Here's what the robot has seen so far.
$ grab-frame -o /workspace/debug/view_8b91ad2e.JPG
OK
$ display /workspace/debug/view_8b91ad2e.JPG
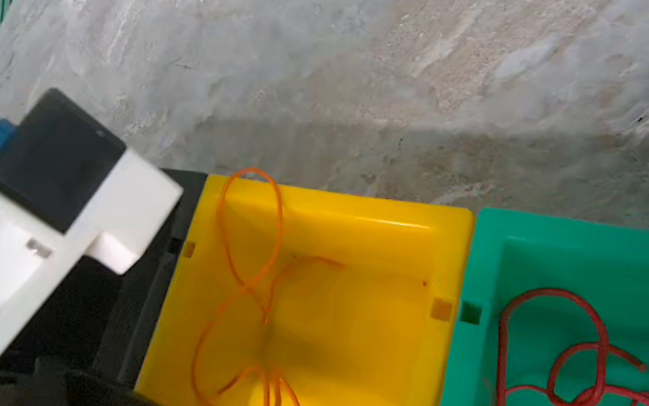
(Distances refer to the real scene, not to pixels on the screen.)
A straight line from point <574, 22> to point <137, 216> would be 24.5 centimetres long.
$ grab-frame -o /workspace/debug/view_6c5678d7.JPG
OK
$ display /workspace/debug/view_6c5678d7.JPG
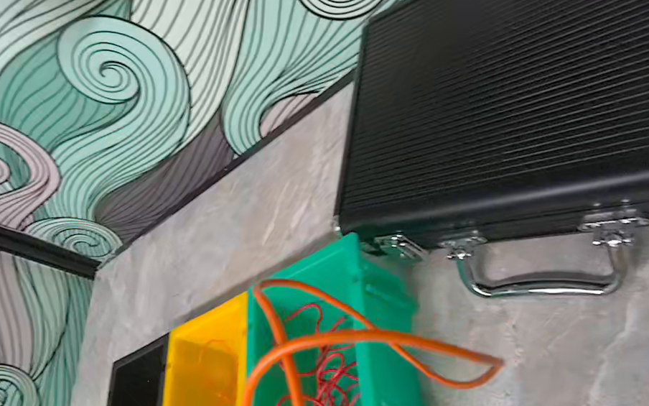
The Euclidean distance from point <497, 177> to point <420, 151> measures 6.7 centimetres.
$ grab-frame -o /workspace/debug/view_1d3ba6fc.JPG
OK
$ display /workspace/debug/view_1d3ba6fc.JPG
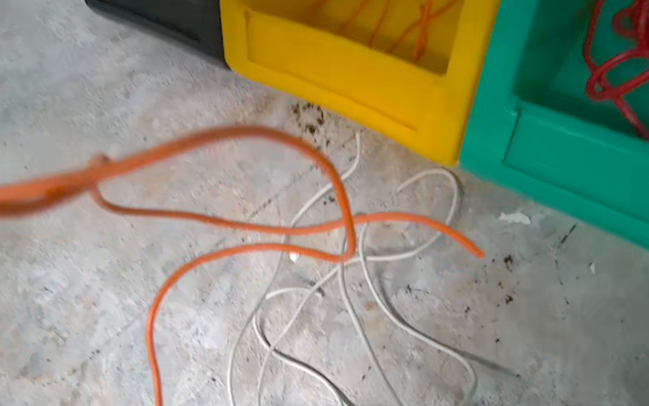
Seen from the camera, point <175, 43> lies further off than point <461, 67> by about 9.3 centimetres.
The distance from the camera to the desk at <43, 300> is 27.2 centimetres.
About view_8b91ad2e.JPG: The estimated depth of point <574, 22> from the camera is 27.0 centimetres.
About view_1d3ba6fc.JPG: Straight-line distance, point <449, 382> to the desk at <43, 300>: 23.0 centimetres.
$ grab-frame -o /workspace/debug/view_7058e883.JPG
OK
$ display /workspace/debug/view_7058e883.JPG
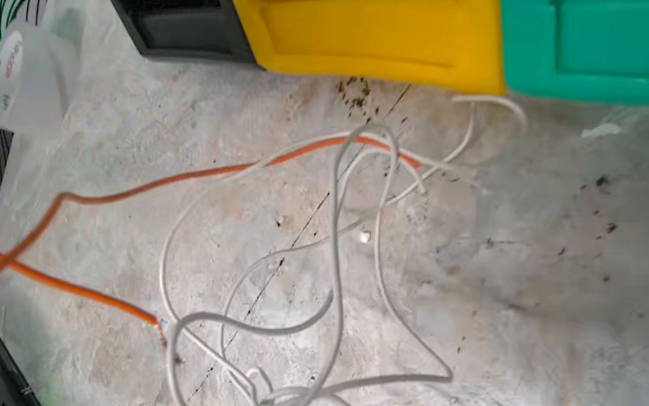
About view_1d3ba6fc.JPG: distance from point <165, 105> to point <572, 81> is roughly 20.9 centimetres
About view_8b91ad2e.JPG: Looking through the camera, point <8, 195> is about 12.4 centimetres away.
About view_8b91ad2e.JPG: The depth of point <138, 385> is 19.2 centimetres.
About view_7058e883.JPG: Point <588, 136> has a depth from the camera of 16.7 centimetres.
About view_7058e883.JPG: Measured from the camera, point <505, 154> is 18.3 centimetres away.
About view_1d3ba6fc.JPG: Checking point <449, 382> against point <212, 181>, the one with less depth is point <449, 382>.
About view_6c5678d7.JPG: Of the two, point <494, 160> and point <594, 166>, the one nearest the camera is point <594, 166>.
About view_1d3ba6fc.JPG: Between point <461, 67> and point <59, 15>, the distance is 31.5 centimetres.
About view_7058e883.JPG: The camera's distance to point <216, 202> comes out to 28.7 centimetres.
